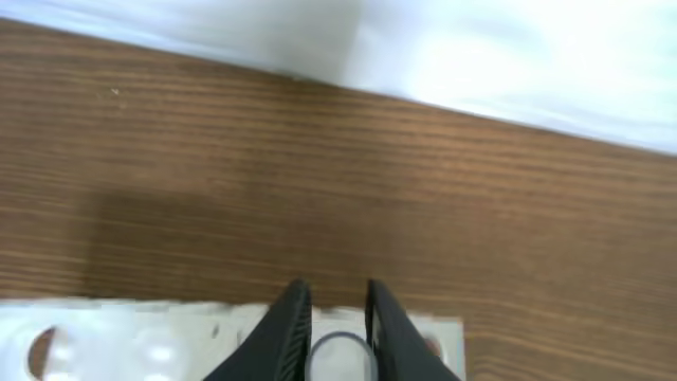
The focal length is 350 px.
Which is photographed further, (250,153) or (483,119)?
(483,119)

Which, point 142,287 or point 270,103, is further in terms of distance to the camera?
point 270,103

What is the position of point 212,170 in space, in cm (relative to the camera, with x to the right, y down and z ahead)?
(-8.0, -1.5, 22.1)

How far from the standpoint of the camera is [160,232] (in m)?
0.21

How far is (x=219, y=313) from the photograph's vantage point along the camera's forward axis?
19.6cm

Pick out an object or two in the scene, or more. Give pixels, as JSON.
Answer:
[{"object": "clear test tube", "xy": [339, 347]}]

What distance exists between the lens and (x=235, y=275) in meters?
0.20

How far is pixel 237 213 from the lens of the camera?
215mm

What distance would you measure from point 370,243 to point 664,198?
242 millimetres

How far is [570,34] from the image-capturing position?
19.3 cm

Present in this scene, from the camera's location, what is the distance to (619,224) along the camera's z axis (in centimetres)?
25.7

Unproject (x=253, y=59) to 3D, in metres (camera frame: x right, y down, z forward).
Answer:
(-0.058, -0.093, 0.239)

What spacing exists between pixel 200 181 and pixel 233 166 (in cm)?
2.2

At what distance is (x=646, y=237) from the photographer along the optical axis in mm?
257

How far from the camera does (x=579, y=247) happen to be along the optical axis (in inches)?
9.71

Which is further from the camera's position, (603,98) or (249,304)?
(603,98)

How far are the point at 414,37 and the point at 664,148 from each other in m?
0.24

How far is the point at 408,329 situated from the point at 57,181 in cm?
23.0
